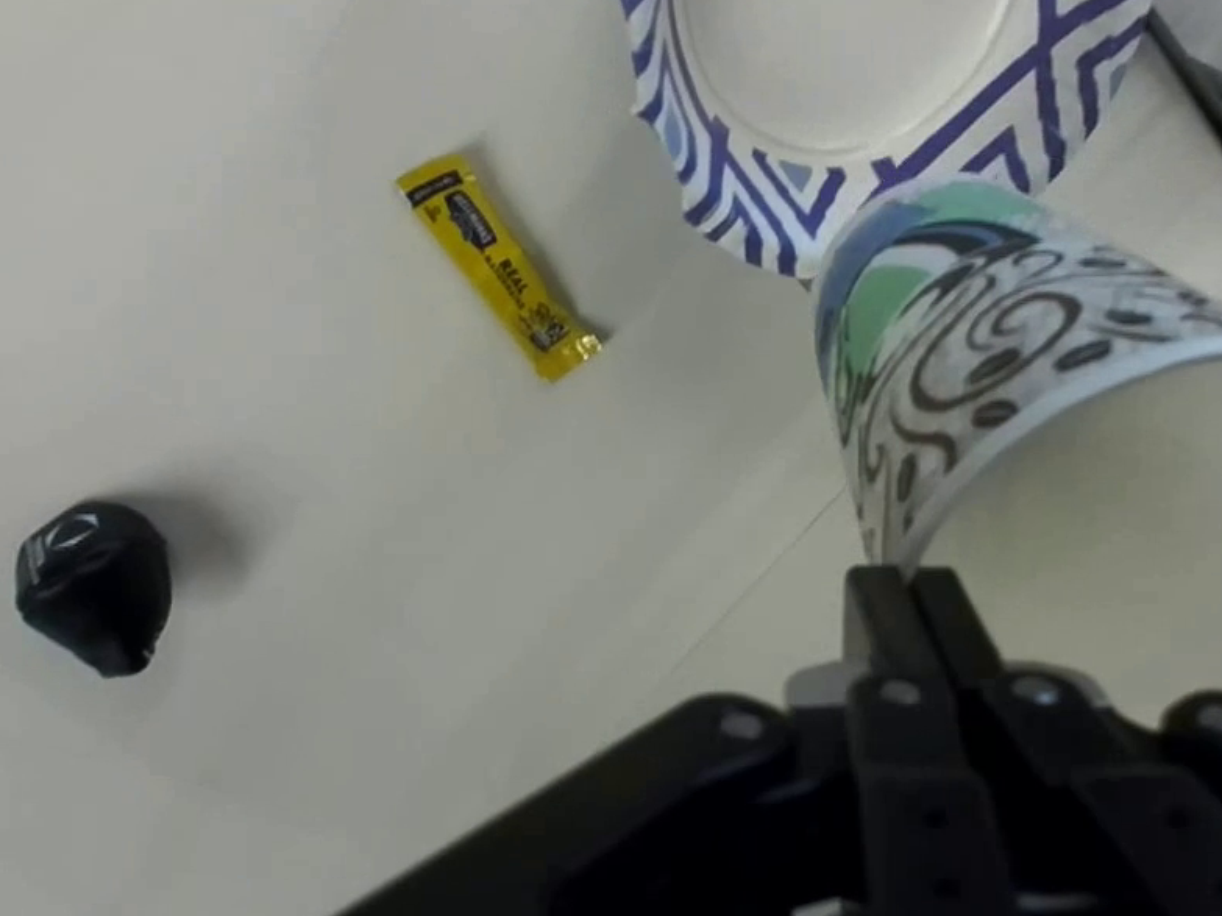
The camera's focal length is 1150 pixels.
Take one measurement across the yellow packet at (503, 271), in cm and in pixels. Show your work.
Physical size ≈ 10.5 cm
Opposite edges: (425, 165), (574, 367)
Apparent size = √((574 - 425)² + (367 - 165)²) = 251 px
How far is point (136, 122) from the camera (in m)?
0.385
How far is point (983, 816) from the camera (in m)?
0.099
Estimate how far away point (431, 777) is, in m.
0.645
